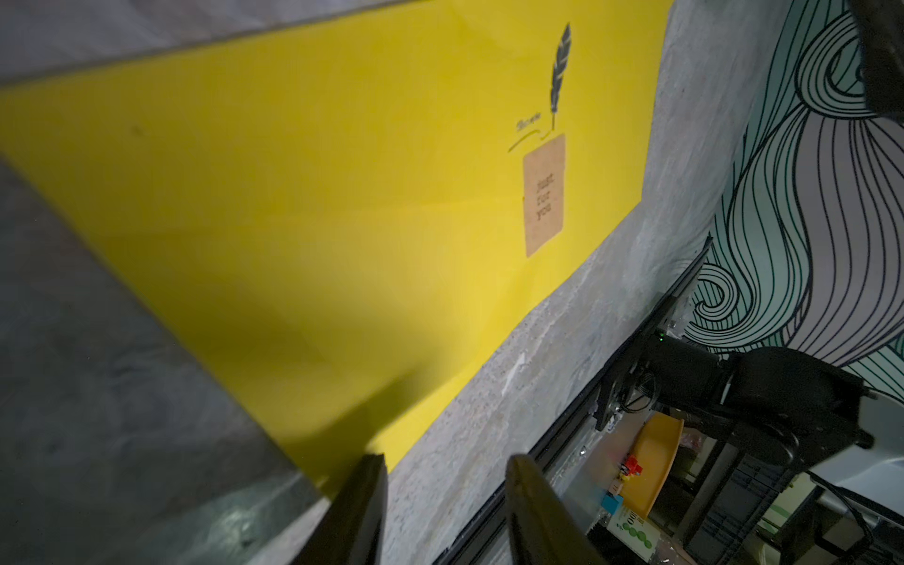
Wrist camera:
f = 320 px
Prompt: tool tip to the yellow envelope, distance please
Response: Approximately 3 in.

